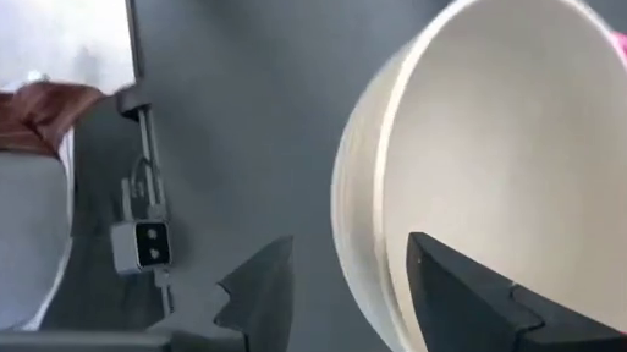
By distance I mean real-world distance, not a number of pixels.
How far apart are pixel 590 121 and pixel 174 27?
37.9cm

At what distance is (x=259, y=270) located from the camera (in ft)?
0.258

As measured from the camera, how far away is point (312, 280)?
1.110ft

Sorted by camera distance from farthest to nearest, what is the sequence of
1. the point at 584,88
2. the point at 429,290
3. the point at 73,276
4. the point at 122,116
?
1. the point at 73,276
2. the point at 122,116
3. the point at 584,88
4. the point at 429,290

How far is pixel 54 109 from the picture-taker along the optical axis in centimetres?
71.0

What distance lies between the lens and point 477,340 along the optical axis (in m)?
0.069

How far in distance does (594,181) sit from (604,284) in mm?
44

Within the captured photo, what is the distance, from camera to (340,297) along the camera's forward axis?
0.330 meters

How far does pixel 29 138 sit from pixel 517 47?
29.93 inches

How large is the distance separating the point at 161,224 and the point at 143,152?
82 mm

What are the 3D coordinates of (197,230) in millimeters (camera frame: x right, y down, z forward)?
(-111, 52, 374)

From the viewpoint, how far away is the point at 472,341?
70 mm

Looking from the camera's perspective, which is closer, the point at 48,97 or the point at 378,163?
the point at 378,163

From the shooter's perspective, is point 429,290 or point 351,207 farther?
point 351,207

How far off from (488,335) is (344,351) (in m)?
0.285

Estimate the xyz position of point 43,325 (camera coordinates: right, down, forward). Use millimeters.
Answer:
(-463, 257, 664)

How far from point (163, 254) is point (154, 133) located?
4.88 inches

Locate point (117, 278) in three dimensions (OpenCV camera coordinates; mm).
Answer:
(-322, 168, 642)

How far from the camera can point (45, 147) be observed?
26.71 inches

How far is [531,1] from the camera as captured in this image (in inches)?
5.66

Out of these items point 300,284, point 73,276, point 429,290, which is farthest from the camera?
point 73,276

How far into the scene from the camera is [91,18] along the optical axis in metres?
1.007

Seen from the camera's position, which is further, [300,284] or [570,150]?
[300,284]
